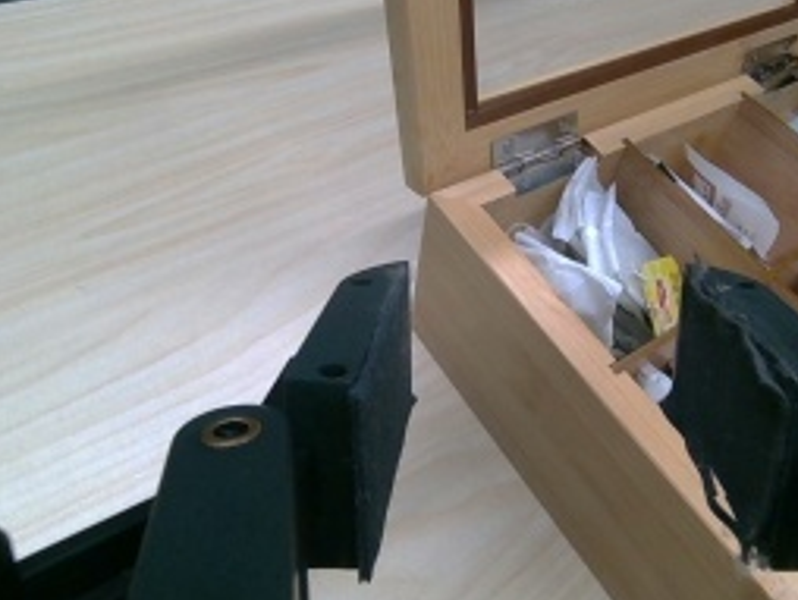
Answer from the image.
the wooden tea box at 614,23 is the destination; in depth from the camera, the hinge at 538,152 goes farther
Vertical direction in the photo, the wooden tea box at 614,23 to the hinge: down.
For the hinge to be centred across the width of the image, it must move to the left.
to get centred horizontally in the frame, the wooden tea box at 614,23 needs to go left.
